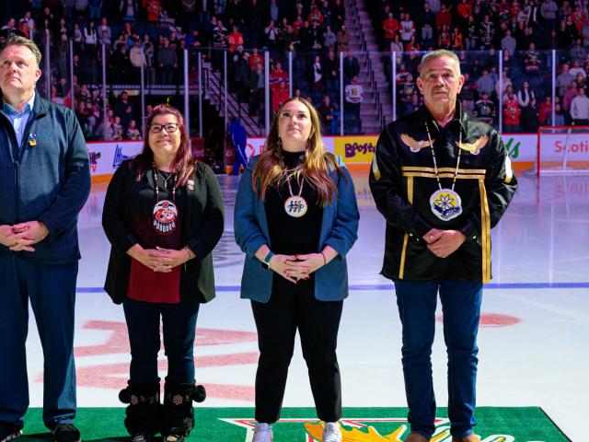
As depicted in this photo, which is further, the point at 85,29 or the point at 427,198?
the point at 85,29

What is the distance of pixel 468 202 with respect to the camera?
3.71 meters

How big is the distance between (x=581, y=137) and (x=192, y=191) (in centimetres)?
1956

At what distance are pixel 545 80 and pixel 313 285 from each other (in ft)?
63.9

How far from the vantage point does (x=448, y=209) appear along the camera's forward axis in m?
3.68

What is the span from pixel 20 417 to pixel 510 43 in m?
22.8

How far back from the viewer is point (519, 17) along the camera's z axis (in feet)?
83.4

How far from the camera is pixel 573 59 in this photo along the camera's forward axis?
2192cm

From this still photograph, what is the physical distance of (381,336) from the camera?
229 inches

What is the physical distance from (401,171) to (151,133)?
3.49 feet

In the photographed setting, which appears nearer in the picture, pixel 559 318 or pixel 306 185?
pixel 306 185

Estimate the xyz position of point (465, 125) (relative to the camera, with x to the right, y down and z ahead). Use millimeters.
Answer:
(682, -381, 3725)

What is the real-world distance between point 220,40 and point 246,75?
2.83m

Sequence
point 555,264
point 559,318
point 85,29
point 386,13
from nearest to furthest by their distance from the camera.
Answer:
point 559,318 → point 555,264 → point 85,29 → point 386,13

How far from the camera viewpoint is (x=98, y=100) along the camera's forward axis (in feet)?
61.2

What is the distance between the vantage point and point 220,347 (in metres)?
5.52

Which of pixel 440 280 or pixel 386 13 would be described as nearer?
pixel 440 280

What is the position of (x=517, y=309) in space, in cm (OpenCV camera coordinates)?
(157, 63, 658)

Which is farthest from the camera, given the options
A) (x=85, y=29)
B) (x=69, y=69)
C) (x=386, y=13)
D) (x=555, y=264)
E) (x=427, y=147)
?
(x=386, y=13)

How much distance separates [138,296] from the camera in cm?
383

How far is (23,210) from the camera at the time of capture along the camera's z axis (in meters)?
3.76

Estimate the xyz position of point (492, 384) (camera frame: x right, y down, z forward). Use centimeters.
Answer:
(101, 83, 476)

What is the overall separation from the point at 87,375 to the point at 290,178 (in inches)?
76.0
